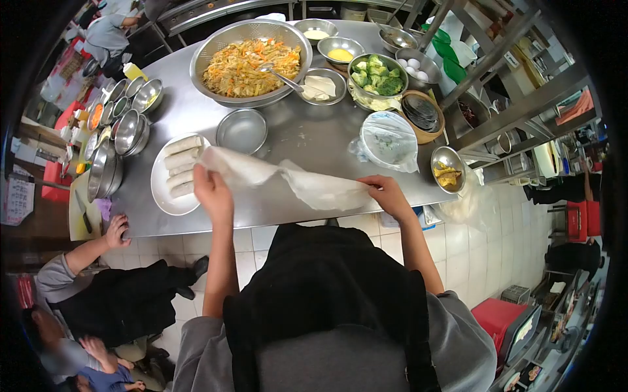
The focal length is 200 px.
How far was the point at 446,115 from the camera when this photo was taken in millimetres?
557

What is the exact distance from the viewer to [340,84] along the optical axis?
1.762 ft

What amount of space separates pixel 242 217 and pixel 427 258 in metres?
0.474

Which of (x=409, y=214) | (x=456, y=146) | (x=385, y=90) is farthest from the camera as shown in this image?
(x=456, y=146)

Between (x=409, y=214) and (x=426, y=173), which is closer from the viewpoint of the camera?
(x=409, y=214)

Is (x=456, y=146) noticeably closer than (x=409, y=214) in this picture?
No

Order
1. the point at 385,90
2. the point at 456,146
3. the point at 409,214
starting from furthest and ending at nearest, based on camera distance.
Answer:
the point at 456,146 → the point at 385,90 → the point at 409,214

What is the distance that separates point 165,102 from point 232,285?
0.738 meters

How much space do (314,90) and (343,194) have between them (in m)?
0.334

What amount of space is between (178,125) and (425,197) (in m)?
0.859

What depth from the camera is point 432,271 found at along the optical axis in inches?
13.27

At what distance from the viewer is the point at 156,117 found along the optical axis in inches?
22.37

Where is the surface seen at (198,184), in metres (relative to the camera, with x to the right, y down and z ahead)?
(-0.196, -0.034, 0.322)

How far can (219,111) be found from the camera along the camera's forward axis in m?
0.574

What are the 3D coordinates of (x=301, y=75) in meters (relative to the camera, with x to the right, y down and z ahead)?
(-0.018, -0.336, 0.448)

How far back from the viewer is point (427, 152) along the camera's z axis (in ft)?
1.874

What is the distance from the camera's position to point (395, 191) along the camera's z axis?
39.4 cm

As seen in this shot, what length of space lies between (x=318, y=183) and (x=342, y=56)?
0.472m

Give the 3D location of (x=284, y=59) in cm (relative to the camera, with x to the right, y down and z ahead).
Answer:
(-6.5, -40.6, 45.6)

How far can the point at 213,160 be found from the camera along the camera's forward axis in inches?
13.59

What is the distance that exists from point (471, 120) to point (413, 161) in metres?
0.400

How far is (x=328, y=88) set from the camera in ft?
1.780
